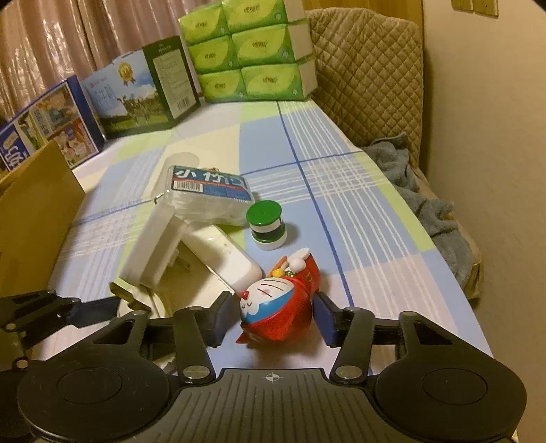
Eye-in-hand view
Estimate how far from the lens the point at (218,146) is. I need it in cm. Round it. 40 cm.
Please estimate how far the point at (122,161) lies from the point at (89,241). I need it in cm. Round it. 23 cm.
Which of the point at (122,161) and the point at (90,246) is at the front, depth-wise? The point at (90,246).
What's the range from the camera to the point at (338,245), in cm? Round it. 22 cm.
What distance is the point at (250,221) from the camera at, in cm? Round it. 22 cm.
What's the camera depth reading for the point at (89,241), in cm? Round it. 30 cm.
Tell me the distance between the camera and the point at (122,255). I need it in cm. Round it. 26 cm.
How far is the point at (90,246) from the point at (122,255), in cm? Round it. 8 cm.
